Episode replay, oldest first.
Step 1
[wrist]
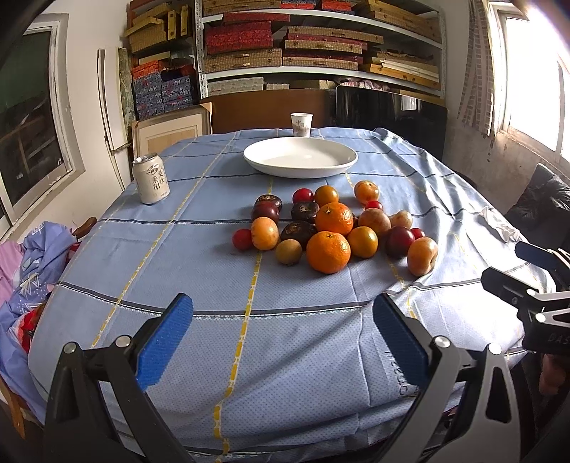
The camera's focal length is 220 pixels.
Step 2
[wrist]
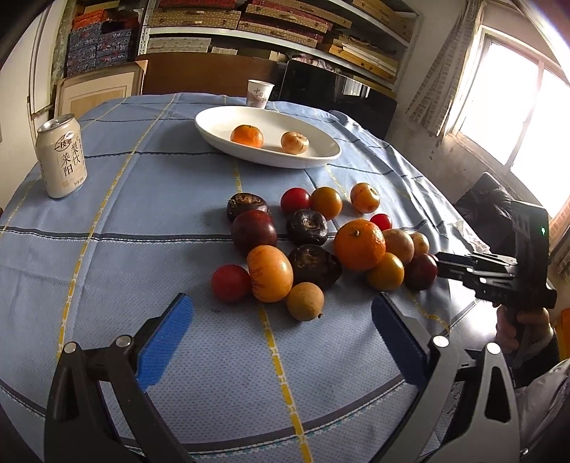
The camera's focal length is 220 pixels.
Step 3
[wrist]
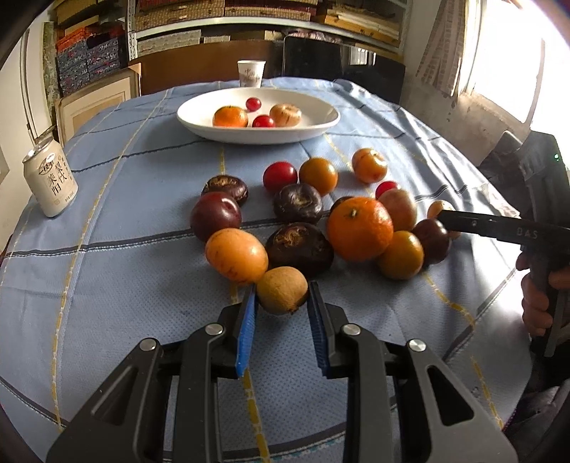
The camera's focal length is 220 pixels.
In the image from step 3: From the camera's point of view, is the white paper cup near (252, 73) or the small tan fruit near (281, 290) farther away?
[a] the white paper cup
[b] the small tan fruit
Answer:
[a]
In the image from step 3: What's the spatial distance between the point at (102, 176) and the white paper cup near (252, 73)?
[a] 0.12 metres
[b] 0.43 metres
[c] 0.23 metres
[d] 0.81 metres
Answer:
[b]
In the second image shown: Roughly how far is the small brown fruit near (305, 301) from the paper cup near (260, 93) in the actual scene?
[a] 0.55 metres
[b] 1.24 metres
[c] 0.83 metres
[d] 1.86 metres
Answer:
[a]
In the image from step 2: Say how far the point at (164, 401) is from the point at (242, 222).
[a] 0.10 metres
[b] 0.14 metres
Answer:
[b]
